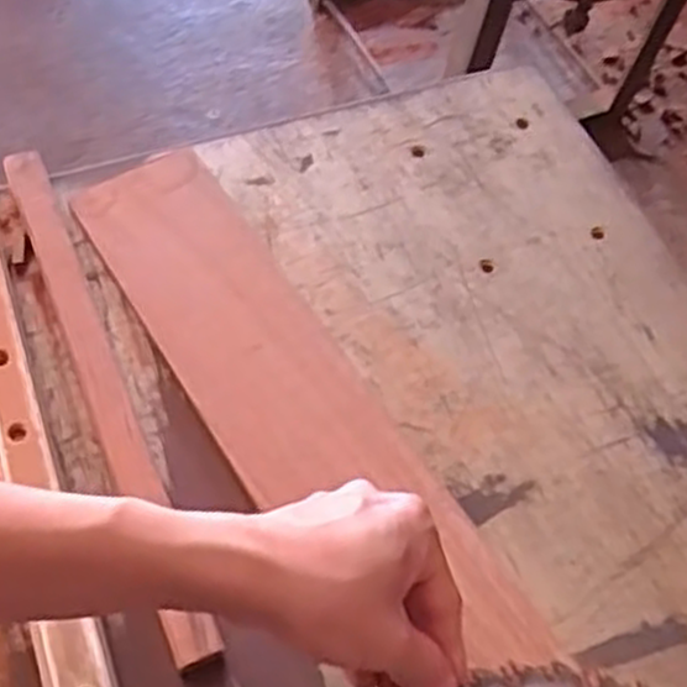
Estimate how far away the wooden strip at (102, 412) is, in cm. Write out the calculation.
Edge pixels: (16, 153), (203, 667)
Real span ≈ 34.2 cm
Span in pixels = sqrt((203 - 16)^2 + (667 - 153)^2) = 547 px
Focal length ≈ 980 px
Depth = focal length * real span / span in pixels = 980 * 34.2 / 547 = 61.3 cm
